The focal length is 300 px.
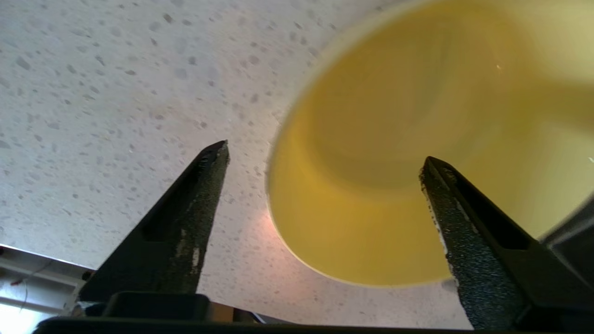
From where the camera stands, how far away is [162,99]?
0.422 ft

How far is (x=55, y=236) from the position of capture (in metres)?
0.17

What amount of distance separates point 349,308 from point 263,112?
19.8cm

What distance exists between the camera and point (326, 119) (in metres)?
0.14

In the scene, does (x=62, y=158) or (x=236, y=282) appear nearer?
(x=62, y=158)

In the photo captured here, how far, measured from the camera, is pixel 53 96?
12.1 centimetres

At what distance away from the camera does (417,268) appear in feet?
0.54

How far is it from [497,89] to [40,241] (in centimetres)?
25.1

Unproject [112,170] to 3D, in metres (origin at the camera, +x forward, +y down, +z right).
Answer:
(0.146, 0.000, -0.092)

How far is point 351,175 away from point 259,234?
70mm

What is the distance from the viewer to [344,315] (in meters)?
0.27

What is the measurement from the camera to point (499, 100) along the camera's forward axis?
0.14 meters

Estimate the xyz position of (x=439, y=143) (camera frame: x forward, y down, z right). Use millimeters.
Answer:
(153, -14, 71)

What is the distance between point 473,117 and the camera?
0.473 feet

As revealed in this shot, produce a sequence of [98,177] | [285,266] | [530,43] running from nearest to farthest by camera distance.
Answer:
[530,43], [98,177], [285,266]

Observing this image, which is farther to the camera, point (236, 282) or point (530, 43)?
point (236, 282)

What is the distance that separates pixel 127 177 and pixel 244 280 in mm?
109

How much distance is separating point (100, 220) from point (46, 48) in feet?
0.30

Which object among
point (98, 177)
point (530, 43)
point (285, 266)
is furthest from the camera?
point (285, 266)

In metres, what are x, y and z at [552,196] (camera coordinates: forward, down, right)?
(0.141, 0.012, 0.120)

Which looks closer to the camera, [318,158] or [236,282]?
[318,158]

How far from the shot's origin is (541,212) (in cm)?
14.5
